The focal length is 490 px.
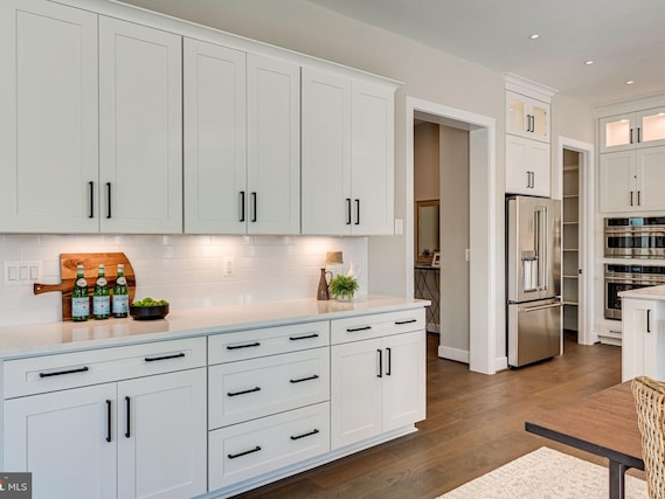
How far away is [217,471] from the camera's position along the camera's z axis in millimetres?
2439

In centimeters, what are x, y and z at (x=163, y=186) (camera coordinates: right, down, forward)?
(-87, -32, 252)

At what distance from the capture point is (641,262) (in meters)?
6.12

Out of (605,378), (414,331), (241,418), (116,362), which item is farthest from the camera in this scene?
(605,378)

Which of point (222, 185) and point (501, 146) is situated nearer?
point (222, 185)

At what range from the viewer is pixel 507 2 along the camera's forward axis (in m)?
3.53

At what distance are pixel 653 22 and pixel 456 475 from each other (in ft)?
12.2

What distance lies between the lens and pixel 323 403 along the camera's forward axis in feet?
9.38

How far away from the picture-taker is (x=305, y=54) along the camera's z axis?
3.32 meters

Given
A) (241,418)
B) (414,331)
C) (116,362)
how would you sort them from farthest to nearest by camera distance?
1. (414,331)
2. (241,418)
3. (116,362)

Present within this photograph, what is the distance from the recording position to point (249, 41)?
2.79 metres

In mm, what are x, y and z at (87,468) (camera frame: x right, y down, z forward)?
(-1038, 924, 2064)

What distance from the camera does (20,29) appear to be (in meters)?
2.13

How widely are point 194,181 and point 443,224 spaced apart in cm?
357

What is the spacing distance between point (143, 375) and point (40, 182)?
38.6 inches

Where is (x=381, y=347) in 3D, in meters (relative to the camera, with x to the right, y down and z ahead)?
(0.31, 0.63, 3.16)

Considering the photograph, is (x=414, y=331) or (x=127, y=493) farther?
(x=414, y=331)

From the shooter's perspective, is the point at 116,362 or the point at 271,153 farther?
the point at 271,153

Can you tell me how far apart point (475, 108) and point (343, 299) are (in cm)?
258

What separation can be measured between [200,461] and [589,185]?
19.9 feet

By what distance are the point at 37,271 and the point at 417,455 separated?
8.01 feet

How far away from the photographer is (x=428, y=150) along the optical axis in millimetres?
6979

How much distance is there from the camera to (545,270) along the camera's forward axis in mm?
5416
